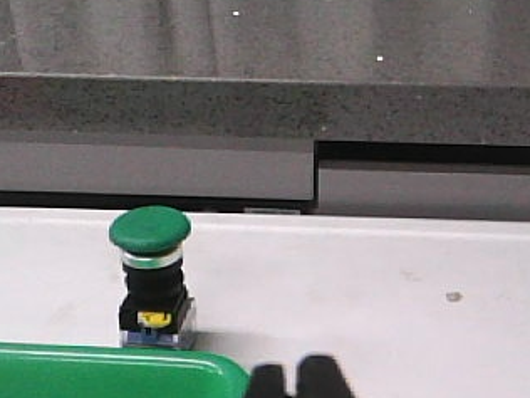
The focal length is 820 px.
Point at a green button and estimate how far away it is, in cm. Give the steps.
Location: (151, 229)
Edges: (109, 230), (190, 230)
Size in pixels = 190 - 109 = 81 px
Real size: about 3.7 cm
Depth = focal length * real size / size in pixels = 820 * 3.7 / 81 = 37.5 cm
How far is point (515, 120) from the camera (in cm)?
50.5
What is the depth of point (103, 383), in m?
0.380
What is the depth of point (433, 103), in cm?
50.6
